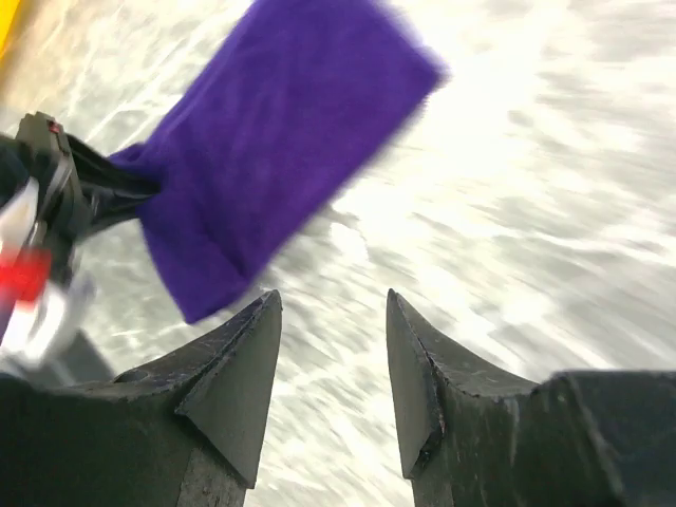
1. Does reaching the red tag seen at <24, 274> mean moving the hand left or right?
Left!
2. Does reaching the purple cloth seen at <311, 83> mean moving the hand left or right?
Left!
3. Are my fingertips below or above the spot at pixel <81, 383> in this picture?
In the picture, the fingertips are above the spot at pixel <81, 383>.
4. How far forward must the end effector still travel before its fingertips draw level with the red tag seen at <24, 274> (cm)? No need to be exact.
2 cm along the approach axis.
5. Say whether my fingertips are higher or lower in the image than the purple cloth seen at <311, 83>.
In the image, the fingertips appear lower than the purple cloth seen at <311, 83>.
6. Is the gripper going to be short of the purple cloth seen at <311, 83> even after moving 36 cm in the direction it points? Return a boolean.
False
